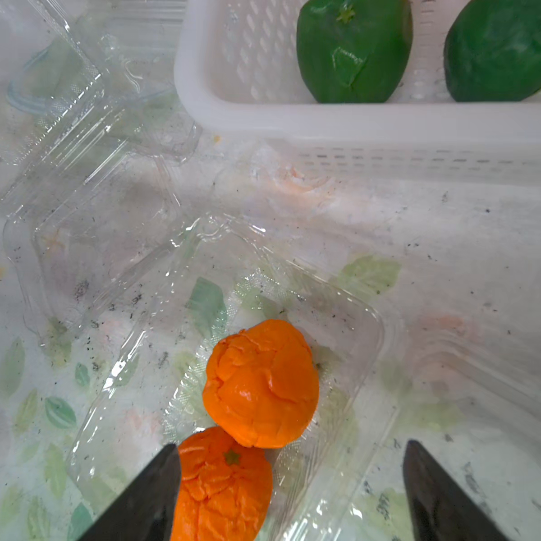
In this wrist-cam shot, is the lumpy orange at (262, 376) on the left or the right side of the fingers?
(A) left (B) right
(A) left
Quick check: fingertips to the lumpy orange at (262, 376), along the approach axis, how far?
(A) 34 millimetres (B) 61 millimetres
(B) 61 millimetres
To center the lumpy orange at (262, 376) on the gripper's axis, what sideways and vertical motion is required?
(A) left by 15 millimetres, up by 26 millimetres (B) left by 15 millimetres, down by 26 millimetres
(B) left by 15 millimetres, down by 26 millimetres
